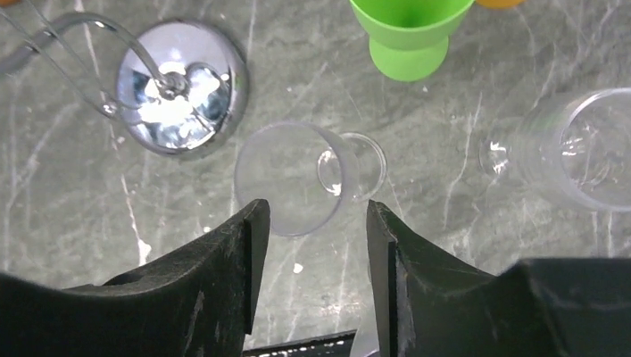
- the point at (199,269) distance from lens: 8.2 centimeters
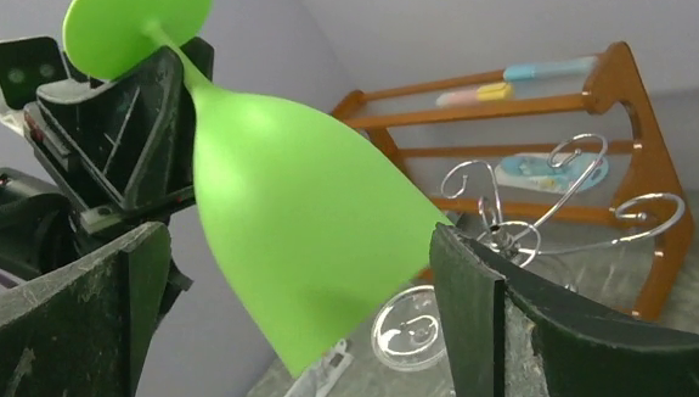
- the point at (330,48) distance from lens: 108.5 centimeters
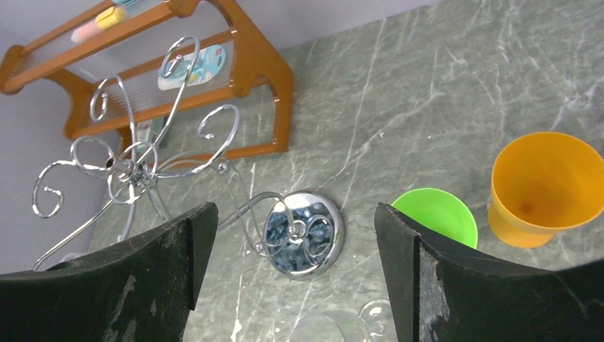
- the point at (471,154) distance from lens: 44.6 centimeters
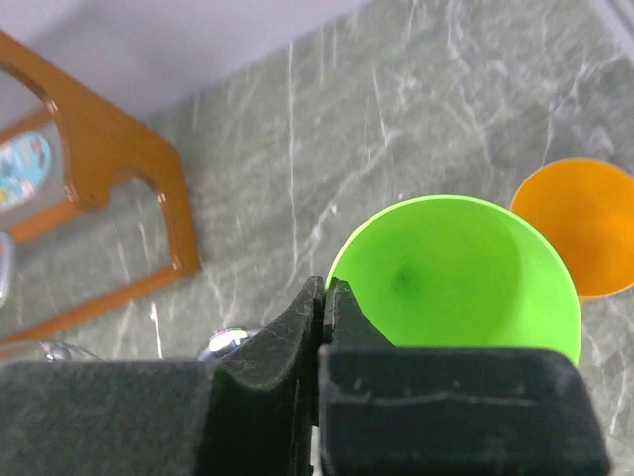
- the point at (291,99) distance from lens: 55.3 centimeters
